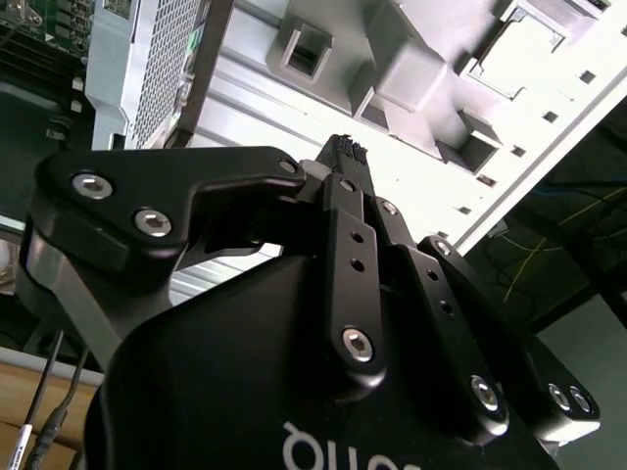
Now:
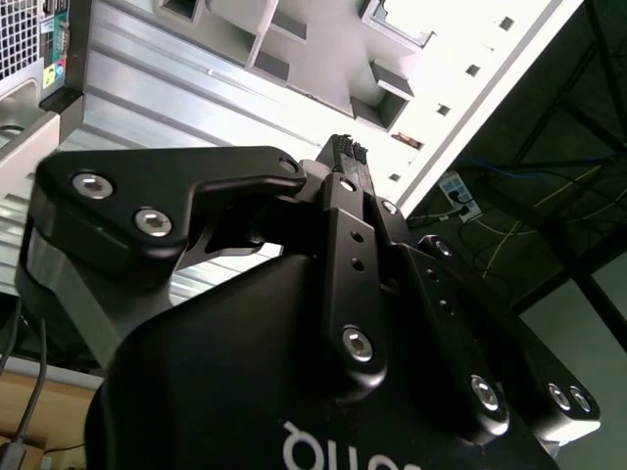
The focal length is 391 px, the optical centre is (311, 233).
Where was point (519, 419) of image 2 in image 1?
on the gripper
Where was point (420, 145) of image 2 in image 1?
[493, 182]
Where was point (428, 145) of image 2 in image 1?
[501, 183]
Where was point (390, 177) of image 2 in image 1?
[459, 210]
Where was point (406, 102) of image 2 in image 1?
[495, 149]
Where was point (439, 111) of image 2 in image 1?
[514, 152]
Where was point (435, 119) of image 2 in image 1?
[511, 160]
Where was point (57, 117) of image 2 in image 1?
hidden
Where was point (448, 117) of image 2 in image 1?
[523, 159]
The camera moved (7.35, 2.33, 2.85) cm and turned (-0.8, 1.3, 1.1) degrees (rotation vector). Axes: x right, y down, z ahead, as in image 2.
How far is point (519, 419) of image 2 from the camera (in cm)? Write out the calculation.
Same point in image 1: it moves with the camera, so can't triangulate
Depth ≈ 8.7 cm
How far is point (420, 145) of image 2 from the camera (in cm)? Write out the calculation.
Same point in image 1: (493, 182)
Lens distortion: small
Without the rotation = (493, 182) rotated by (0.8, -1.3, -1.1) degrees = (482, 174)
Disparity in x = 482 − 420 = 62 px
Pixels from centre = 482 − 311 = 171 px
Depth = (focal length × move right − pixels from centre × move ahead) / disparity = (391 × 7.35 − 171 × 2.85) / 62 = (2873.85 − 487.35) / 62 = 2386.5 / 62 = 38.5 cm
